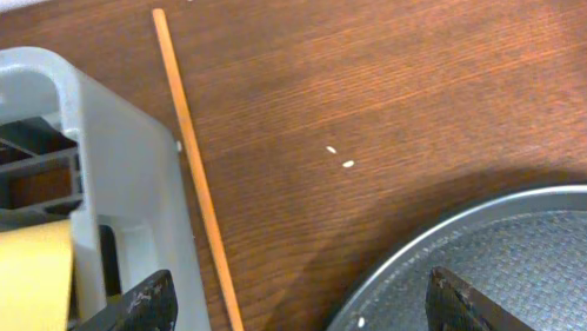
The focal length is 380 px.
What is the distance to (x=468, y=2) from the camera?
263 millimetres

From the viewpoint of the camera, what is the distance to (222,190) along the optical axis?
0.24 m

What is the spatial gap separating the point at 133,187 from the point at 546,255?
22.8 cm

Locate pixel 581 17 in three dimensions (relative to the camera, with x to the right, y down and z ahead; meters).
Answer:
(0.203, -0.104, 0.257)

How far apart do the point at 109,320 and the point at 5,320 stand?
72mm

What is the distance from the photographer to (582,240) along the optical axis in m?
0.22

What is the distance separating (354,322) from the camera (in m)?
0.22

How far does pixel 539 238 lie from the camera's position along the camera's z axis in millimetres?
221

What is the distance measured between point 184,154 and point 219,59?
70 mm

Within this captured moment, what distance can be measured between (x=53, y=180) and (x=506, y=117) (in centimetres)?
28.9

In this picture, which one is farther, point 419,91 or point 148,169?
point 419,91

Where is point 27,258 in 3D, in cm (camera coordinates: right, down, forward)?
(-8.8, 3.1, 12.9)

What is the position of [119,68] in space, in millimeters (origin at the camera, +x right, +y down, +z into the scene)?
(-119, -66, 263)

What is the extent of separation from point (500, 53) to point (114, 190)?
250mm

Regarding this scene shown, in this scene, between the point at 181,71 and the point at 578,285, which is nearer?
the point at 578,285

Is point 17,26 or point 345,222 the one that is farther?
point 17,26

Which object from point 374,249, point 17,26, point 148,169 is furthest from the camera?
point 17,26

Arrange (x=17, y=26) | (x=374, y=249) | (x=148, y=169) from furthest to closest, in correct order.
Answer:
(x=17, y=26)
(x=374, y=249)
(x=148, y=169)

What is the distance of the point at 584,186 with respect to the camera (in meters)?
0.21

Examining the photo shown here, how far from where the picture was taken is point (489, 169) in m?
0.23

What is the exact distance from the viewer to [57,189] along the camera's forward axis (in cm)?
23.6

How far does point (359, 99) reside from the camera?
25.0 cm

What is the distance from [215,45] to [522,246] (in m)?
0.23
